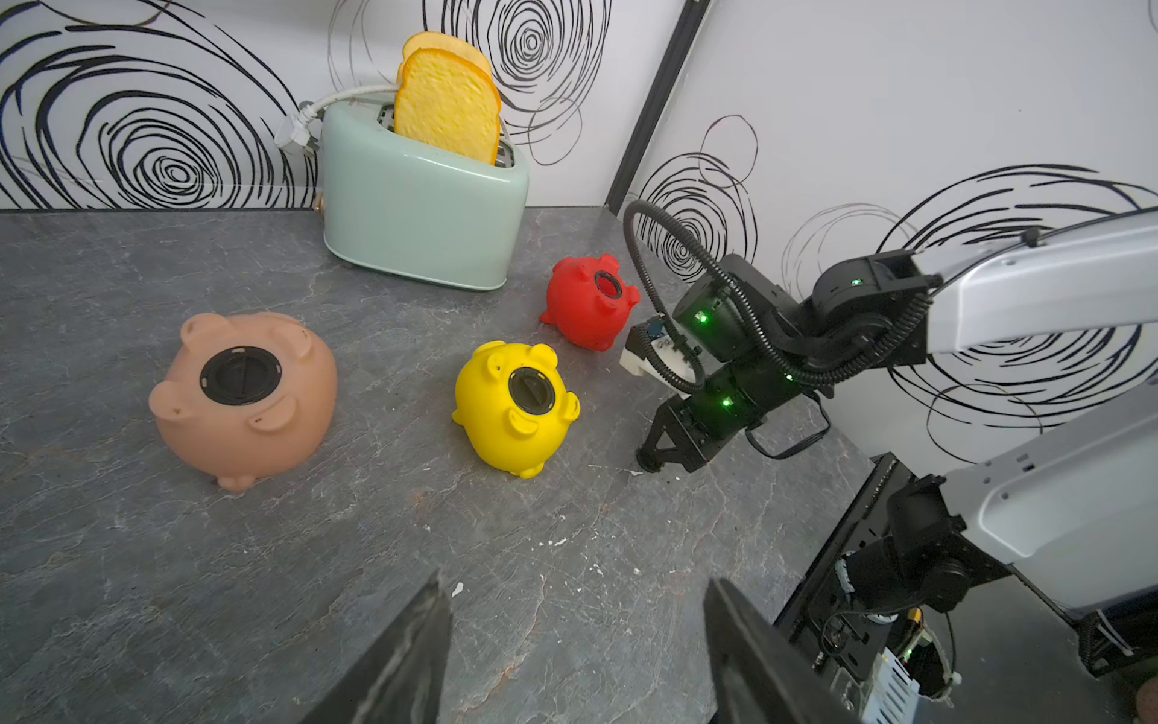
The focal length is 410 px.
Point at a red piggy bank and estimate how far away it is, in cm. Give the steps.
Pixel: (588, 297)
Endpoints: (565, 336), (613, 257)
Size in the image = sqrt((613 - 565)^2 + (336 - 257)^2) = 92 px
Physical size ≈ 12.0 cm
Depth = focal length * physical size / size in the image = 410 * 12.0 / 92 = 53.5 cm
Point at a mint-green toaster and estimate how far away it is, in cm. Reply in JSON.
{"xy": [424, 212], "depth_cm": 46.2}
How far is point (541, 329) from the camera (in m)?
0.570
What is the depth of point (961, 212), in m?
0.552
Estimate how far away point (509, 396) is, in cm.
34.7
